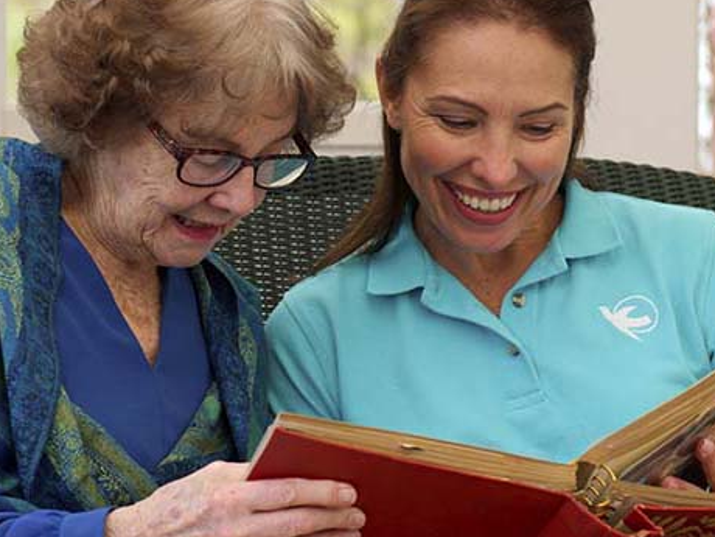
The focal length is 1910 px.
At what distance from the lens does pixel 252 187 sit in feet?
7.03

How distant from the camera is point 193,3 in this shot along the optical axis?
2090mm

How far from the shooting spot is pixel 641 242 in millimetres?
2546

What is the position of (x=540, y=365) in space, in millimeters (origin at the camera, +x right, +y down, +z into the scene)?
(233, 123, 2441)

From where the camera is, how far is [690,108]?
12.5 ft

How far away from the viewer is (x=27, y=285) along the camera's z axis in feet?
6.84

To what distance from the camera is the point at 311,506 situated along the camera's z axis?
5.78ft

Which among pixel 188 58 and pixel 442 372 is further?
pixel 442 372

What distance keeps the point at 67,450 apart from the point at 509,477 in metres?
0.52

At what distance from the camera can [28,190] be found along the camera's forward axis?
2.17m

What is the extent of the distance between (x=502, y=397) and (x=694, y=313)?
278mm

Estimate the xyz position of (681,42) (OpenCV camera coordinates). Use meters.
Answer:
(0.64, -0.45, 3.81)

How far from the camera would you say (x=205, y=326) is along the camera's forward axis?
2.33m

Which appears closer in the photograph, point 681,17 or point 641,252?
point 641,252

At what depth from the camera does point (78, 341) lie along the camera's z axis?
85.0 inches

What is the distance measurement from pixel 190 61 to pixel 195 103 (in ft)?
0.16

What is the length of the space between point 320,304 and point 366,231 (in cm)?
13

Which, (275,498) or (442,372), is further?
(442,372)

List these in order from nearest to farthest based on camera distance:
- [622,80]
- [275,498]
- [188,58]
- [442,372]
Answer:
[275,498] → [188,58] → [442,372] → [622,80]

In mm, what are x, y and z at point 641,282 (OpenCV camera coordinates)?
(371, 18, 2504)

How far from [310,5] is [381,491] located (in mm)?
659

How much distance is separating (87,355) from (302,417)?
0.53 m

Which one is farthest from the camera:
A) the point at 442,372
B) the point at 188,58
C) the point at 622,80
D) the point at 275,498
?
the point at 622,80
